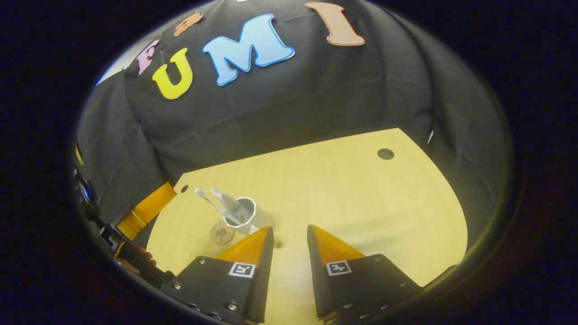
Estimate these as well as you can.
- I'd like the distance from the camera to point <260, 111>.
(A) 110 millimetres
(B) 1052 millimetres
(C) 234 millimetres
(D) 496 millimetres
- D
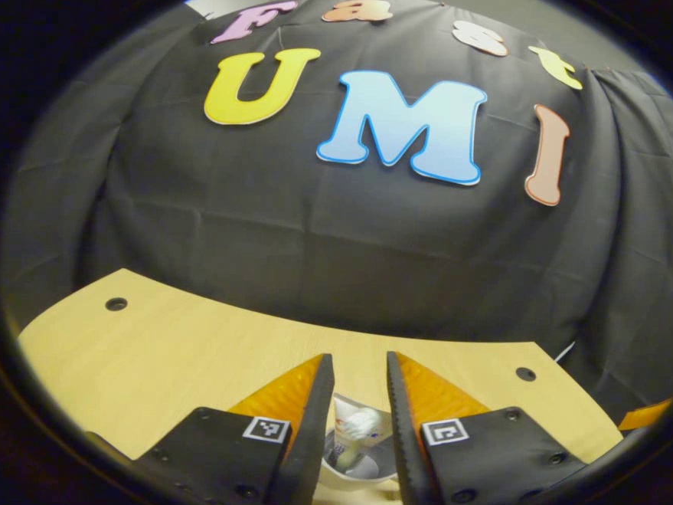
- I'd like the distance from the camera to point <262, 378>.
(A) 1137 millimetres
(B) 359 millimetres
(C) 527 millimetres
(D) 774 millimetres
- B
